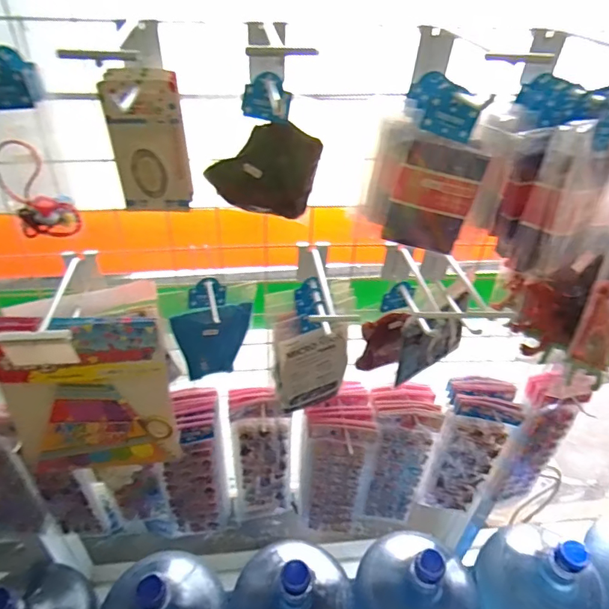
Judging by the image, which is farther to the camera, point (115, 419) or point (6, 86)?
point (115, 419)

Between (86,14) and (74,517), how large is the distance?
2.833 ft

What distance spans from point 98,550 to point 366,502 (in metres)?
0.924

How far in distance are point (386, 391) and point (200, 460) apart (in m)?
0.316

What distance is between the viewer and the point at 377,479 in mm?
865

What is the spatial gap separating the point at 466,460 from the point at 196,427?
48.1cm

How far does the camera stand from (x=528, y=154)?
446mm

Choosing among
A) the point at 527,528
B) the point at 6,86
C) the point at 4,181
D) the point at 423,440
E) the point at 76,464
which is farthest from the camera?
the point at 527,528

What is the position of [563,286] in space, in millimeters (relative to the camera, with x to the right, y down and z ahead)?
(316, -22, 588)

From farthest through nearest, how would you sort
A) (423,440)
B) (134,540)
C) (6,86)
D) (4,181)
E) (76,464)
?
(134,540) → (423,440) → (76,464) → (4,181) → (6,86)

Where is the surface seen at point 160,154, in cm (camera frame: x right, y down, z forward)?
(-13.7, -14.3, 44.7)

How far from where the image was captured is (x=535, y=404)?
77.5cm

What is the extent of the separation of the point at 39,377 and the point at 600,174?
2.040 ft

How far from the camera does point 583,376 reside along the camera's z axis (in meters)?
0.590

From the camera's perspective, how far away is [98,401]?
1.897ft

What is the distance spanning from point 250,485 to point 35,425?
16.23 inches

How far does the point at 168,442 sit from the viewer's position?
0.637 meters

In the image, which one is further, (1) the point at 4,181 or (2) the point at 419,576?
(2) the point at 419,576

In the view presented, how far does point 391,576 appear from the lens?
1.048m

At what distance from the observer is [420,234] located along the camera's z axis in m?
0.490

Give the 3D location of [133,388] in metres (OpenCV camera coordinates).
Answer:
(-0.208, 0.101, 0.577)

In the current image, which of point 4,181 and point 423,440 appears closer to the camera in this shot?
point 4,181

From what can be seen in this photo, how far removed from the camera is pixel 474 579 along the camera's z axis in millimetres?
1153
